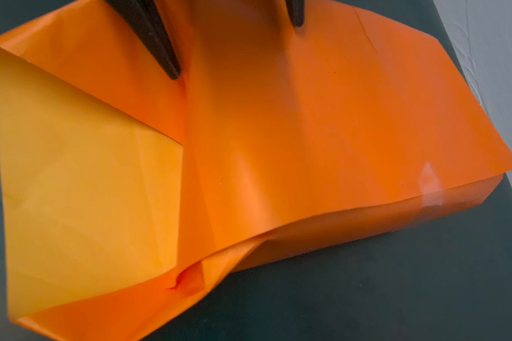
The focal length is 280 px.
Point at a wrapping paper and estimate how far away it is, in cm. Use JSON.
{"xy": [318, 135], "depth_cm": 12.1}
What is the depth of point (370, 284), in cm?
22.9
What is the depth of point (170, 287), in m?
0.147
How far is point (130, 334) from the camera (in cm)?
13.7
